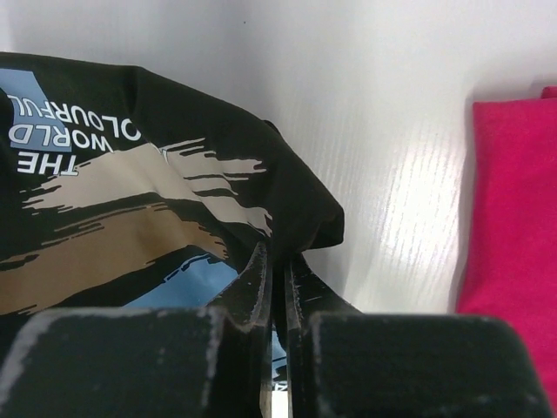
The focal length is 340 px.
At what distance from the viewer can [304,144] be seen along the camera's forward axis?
249 mm

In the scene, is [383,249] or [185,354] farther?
[383,249]

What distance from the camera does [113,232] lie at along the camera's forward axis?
224 millimetres

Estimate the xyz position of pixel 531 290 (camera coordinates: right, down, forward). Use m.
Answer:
(0.182, 0.063, 0.240)

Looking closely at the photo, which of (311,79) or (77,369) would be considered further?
(311,79)

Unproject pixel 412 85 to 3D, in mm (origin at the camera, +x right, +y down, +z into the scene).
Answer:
(90, -78, 226)

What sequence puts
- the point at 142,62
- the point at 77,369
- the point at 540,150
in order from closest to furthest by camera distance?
the point at 77,369
the point at 540,150
the point at 142,62

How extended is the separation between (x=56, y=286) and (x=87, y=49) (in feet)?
0.561

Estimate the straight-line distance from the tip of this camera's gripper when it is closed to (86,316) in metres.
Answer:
0.115

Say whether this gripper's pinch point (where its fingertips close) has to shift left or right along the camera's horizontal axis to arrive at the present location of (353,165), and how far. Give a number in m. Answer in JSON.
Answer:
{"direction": "right", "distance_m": 0.056}

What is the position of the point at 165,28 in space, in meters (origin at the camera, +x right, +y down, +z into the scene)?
(-0.078, -0.123, 0.242)

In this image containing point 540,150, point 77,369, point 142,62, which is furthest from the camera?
point 142,62

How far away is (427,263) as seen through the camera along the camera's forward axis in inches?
10.13

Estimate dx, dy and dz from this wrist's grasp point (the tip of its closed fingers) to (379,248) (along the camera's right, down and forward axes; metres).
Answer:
(0.079, 0.018, 0.111)

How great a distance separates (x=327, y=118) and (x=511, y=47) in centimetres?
12.1

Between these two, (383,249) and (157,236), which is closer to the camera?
(157,236)

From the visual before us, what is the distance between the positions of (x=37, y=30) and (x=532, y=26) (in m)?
0.338

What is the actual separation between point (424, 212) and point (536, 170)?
7.4 cm

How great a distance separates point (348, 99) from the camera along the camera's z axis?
23.5cm

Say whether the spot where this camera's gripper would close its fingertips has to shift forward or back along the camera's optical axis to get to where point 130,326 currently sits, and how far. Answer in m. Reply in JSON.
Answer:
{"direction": "back", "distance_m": 0.115}

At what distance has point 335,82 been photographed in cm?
23.4

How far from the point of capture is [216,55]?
0.793 feet

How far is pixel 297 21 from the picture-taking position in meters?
0.227

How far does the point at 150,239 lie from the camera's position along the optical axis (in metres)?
0.223

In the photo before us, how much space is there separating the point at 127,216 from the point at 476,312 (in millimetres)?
258

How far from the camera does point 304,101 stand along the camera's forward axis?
9.47 inches

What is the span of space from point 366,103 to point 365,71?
0.020m
